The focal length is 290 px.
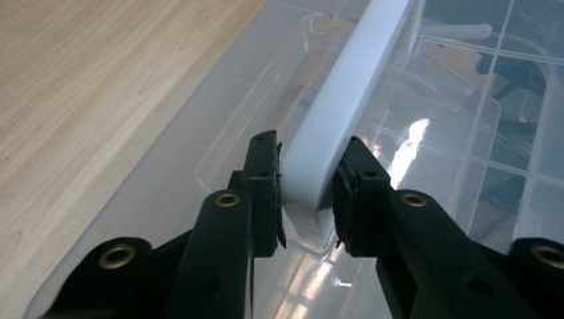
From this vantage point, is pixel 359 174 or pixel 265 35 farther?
pixel 265 35

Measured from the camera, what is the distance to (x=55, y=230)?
27.0cm

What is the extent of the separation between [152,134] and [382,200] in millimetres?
293

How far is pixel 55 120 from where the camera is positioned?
0.295 meters

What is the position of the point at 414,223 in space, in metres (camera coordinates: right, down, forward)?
(0.031, 0.015, 0.066)

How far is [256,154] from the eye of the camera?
0.308 feet

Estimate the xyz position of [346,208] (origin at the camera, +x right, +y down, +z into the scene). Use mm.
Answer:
(20, 15, 87)

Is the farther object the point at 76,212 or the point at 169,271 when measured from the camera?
the point at 76,212

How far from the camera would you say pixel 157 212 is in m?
0.297

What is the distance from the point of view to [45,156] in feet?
0.934

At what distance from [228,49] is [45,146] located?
22.7 cm

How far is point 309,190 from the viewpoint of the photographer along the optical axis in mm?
92

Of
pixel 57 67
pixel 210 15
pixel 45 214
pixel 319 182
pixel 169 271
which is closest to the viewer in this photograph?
pixel 169 271

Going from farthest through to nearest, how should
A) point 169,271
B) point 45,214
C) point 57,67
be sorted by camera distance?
1. point 57,67
2. point 45,214
3. point 169,271

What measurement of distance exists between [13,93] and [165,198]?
187 millimetres

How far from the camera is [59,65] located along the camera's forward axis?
0.310 metres

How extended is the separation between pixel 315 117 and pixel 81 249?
283mm

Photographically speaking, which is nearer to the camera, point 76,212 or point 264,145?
point 264,145

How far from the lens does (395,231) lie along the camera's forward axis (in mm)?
69

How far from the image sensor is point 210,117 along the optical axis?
1.113ft

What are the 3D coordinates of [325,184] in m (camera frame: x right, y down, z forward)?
(0.014, 0.008, 0.092)

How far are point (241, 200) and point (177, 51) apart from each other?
0.331m

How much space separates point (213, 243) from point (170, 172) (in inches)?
10.64
